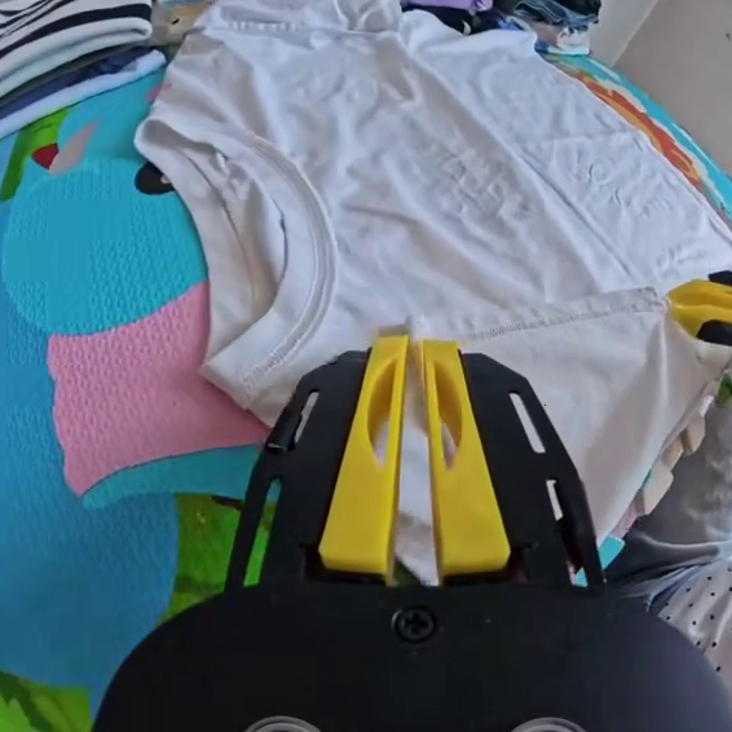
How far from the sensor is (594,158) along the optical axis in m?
0.35

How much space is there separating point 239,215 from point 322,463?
205 mm

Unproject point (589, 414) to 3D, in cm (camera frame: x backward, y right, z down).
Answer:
(-21.1, 14.6, 3.5)

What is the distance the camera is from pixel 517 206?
0.894ft

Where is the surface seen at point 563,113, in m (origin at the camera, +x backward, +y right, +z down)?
(-0.387, 0.270, -0.359)

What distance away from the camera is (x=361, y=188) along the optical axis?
0.847 ft

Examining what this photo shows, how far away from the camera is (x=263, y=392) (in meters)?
0.19

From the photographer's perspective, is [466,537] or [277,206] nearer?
[466,537]

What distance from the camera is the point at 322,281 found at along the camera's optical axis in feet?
0.72

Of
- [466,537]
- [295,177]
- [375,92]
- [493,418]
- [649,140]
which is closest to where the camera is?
[466,537]

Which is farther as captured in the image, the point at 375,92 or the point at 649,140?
the point at 649,140

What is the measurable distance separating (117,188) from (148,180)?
0.086 feet

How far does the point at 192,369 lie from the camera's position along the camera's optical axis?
195 mm

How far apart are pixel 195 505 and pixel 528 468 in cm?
16.3

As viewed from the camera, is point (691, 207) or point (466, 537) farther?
point (691, 207)

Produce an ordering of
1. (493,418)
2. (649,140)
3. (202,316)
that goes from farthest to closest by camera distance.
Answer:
1. (649,140)
2. (202,316)
3. (493,418)

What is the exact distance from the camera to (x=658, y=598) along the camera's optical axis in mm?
326

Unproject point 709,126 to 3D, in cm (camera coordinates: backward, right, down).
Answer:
(-85.1, 140.0, -99.4)

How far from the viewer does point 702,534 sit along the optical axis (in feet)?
1.19

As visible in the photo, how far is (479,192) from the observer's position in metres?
0.27

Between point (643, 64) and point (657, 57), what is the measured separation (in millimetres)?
78

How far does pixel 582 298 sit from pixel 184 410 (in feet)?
0.93

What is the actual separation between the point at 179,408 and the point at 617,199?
0.46 meters
